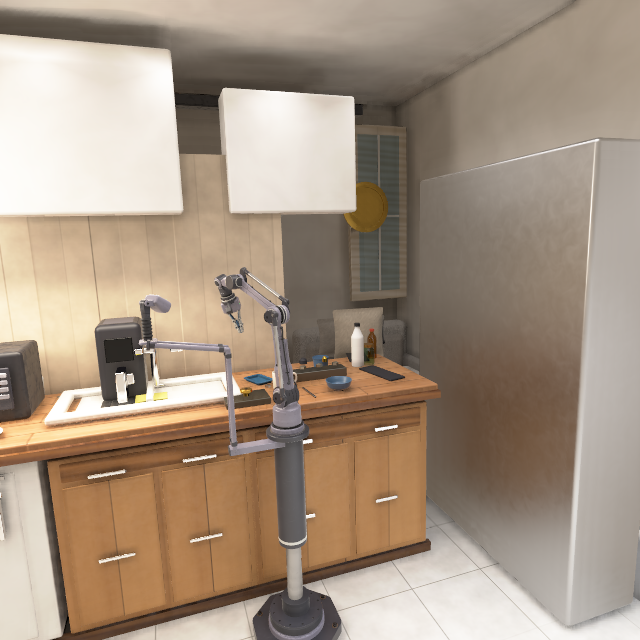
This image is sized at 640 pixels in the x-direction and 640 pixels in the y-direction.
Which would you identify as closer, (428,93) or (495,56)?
(495,56)

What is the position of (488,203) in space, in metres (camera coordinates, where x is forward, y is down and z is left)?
(2.176, -0.542, -0.784)

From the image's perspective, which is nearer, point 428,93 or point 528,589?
point 528,589

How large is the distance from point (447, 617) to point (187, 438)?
136.3 cm

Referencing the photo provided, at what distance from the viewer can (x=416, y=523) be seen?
7.904ft

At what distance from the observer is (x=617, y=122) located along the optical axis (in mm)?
1986

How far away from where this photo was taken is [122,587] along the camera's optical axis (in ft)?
6.45

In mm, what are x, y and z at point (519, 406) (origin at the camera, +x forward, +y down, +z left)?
(2095, 388, -894)

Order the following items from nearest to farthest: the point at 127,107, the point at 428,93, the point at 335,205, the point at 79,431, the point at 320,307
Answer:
1. the point at 79,431
2. the point at 127,107
3. the point at 335,205
4. the point at 428,93
5. the point at 320,307

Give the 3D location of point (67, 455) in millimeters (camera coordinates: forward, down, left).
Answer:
(1788, 518, 965)

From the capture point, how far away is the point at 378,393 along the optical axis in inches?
86.93

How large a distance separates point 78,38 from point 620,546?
3441 mm

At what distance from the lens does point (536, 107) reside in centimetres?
239.2

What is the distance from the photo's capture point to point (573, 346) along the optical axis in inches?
70.37

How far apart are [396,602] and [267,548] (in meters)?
0.63

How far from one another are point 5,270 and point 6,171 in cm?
46.2

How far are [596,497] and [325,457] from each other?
1.13 metres

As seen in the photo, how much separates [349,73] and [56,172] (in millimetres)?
1856

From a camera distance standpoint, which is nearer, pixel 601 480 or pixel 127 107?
pixel 601 480

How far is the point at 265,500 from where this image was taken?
211.7 cm

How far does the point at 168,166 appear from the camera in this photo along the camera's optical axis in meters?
2.23

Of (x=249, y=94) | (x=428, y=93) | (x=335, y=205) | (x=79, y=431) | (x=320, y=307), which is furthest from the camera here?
(x=320, y=307)

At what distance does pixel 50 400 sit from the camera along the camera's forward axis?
2248mm
